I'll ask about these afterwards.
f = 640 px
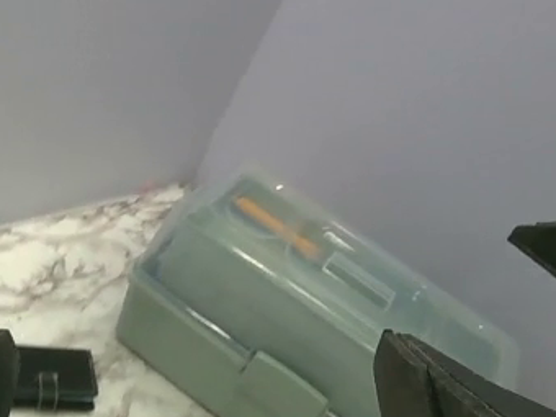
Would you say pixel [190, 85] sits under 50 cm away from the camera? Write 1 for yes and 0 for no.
0
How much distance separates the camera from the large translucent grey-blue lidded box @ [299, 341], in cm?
around 65.0 cm
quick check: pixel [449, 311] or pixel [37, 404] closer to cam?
pixel [37, 404]
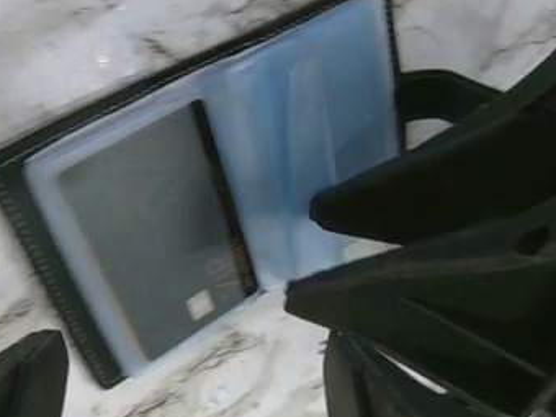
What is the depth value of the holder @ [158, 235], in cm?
around 21.7 cm
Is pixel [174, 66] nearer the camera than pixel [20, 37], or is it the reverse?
pixel [20, 37]
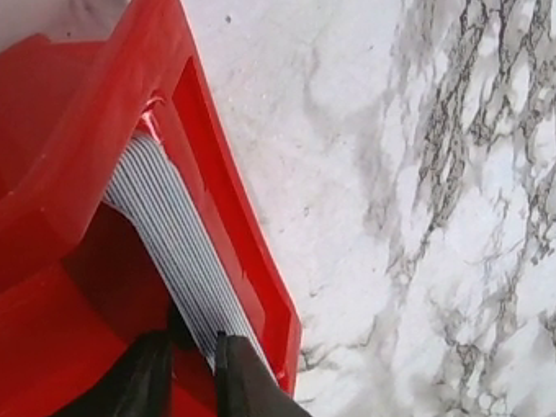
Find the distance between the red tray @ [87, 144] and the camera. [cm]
around 8.7 cm
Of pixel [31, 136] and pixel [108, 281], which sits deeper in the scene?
pixel [108, 281]
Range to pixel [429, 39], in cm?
around 21.2 cm
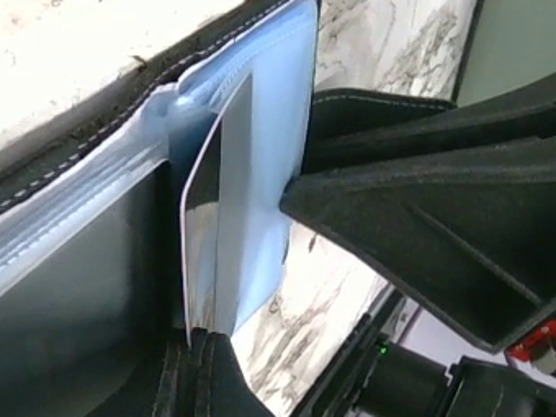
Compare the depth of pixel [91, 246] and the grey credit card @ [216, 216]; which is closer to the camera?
pixel [91, 246]
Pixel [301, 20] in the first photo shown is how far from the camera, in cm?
around 96.1 cm
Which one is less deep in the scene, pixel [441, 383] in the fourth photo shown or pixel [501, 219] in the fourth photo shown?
pixel [501, 219] in the fourth photo shown
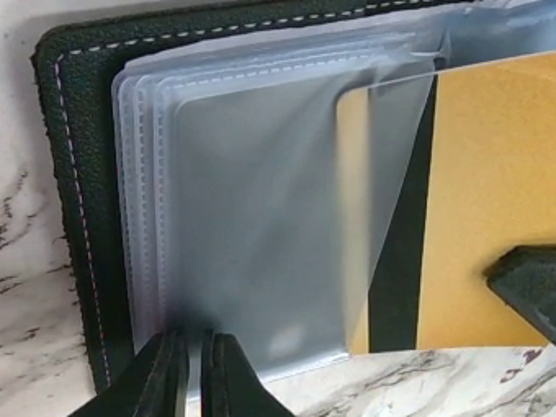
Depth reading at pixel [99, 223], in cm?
around 12.3 cm
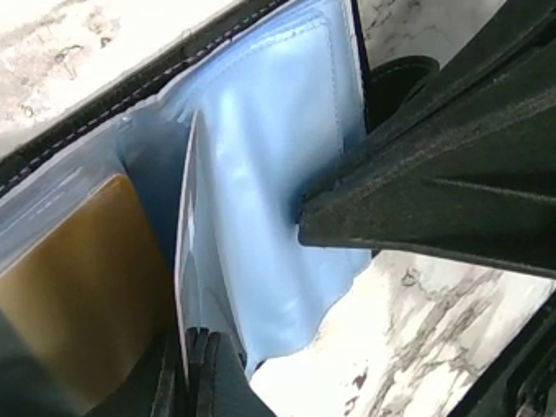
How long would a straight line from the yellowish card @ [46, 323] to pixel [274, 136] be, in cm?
around 7.4 cm
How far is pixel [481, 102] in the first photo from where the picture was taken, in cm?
around 85.0 cm
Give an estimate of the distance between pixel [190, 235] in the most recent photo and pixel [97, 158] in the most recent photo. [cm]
around 2.9 cm
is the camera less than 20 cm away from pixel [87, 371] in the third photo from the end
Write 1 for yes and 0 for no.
1
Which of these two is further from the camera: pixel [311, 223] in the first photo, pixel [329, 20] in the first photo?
pixel [329, 20] in the first photo
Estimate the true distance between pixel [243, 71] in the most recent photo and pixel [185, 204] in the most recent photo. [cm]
around 3.6 cm
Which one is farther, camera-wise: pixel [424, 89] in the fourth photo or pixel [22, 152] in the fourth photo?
pixel [424, 89] in the fourth photo
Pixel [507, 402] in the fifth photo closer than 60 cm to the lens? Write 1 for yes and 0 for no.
1
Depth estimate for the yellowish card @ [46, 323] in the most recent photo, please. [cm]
around 11.7 cm
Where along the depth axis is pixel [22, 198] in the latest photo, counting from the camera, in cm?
around 12.0 cm
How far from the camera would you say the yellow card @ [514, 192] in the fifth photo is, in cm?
around 14.2 cm
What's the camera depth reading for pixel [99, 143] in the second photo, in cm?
around 19.4 cm
